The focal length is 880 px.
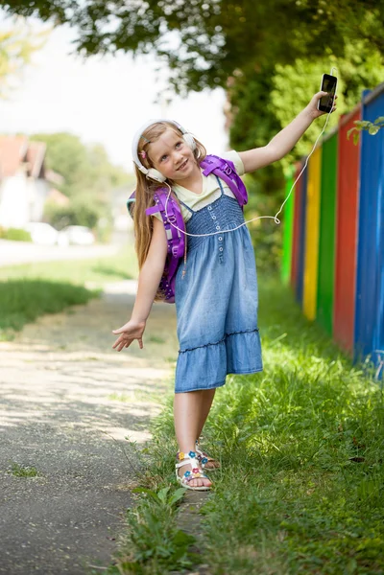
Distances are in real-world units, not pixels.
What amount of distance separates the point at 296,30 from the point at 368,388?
4.46 metres

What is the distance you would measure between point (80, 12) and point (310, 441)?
6999 millimetres

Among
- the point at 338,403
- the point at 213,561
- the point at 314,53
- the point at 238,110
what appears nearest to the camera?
the point at 213,561

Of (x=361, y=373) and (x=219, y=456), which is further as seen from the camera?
(x=361, y=373)

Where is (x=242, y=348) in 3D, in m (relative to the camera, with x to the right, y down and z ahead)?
(0.20, 0.24, 3.44)

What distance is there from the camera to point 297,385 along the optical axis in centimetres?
465

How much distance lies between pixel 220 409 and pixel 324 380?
0.71m

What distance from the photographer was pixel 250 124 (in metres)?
15.9

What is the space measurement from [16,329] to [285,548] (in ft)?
19.9

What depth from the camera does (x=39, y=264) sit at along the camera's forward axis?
21.9 metres

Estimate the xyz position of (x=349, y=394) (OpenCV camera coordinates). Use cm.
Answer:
(81, 55, 454)

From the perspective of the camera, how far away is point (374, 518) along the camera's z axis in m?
2.74

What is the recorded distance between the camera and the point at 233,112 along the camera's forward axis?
16.7 meters

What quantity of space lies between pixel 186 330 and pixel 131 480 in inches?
24.9

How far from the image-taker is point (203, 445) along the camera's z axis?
12.6ft

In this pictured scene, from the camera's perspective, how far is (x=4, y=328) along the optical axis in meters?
8.21

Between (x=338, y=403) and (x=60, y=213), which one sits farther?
(x=60, y=213)

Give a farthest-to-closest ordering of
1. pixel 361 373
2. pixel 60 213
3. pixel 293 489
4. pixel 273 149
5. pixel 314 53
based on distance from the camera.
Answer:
pixel 60 213 → pixel 314 53 → pixel 361 373 → pixel 273 149 → pixel 293 489

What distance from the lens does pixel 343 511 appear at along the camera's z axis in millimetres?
2756

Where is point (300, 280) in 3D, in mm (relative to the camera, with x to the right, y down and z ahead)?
(1302, -86, 10555)

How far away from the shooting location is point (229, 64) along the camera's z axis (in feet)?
35.7

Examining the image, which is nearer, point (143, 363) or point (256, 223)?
point (143, 363)

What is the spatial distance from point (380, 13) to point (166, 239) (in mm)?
2994
